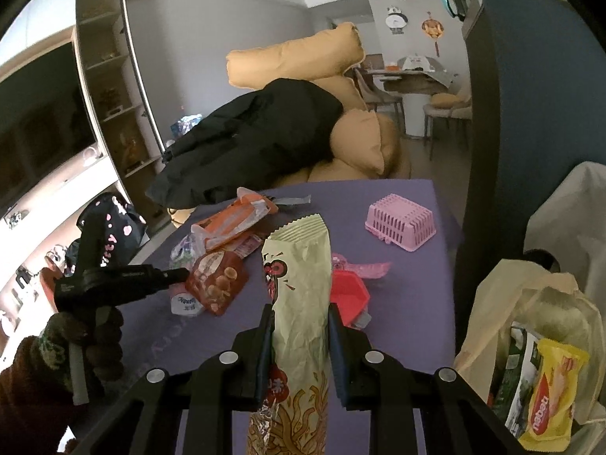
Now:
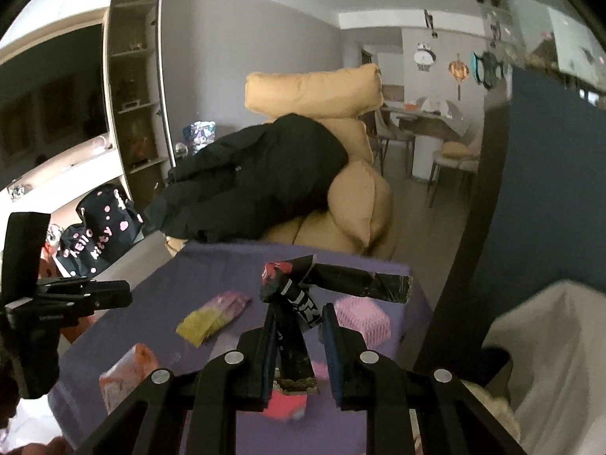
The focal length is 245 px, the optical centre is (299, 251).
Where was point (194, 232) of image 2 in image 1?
[201, 194]
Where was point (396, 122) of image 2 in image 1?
[381, 86]
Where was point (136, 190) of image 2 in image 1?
[134, 192]
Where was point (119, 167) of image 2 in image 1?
[113, 173]
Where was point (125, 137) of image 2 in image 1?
[115, 144]
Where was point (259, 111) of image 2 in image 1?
[245, 86]
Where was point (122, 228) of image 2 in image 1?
[126, 233]
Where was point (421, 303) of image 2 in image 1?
[449, 218]
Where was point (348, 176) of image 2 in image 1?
[347, 117]
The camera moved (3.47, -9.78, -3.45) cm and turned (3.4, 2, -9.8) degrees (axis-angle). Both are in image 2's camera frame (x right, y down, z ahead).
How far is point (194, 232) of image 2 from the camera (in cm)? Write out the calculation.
Same point in image 1: (201, 194)
Lens distortion: too large to triangulate
Depth by eye: about 59.5 cm
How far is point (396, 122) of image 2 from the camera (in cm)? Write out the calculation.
Same point in image 1: (381, 86)
Lens distortion: too large to triangulate
Depth by eye: about 242.3 cm
